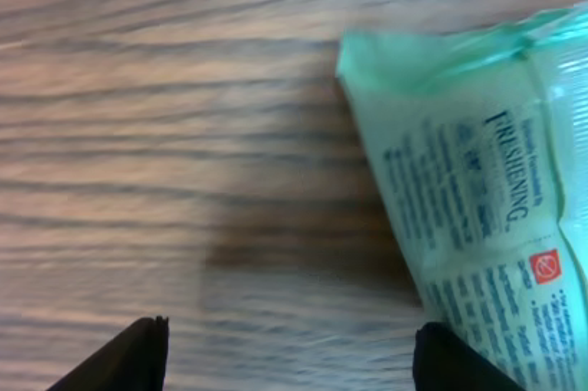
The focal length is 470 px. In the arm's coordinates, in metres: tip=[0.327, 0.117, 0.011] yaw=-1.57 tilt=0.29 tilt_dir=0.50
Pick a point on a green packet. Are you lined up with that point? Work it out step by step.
Green packet: at (558, 125)
Going straight down, the gripper lands at: (304, 304)
Gap right in the picture ≈ 0.052 m
Gap up in the picture ≈ 0.044 m
Picture right, in the arm's axes = (cos(yaw), sin(yaw)) = (cos(-1.57), sin(-1.57)) = (0.001, -1.000)
Picture up, in the arm's axes = (-sin(yaw), cos(yaw)) = (1.000, 0.001)
Move = gap right × picture right + gap up × picture up = 0.052 × (0.001, -1.000) + 0.044 × (1.000, 0.001) = (0.044, -0.052) m
Target = tip + move = (0.327, 0.117) + (0.044, -0.052) = (0.371, 0.065) m
Distance to move = √(0.044² + (-0.052)²) = 0.068 m
Lined up (within 0.02 m)? 0.068 ≥ 0.02, so no
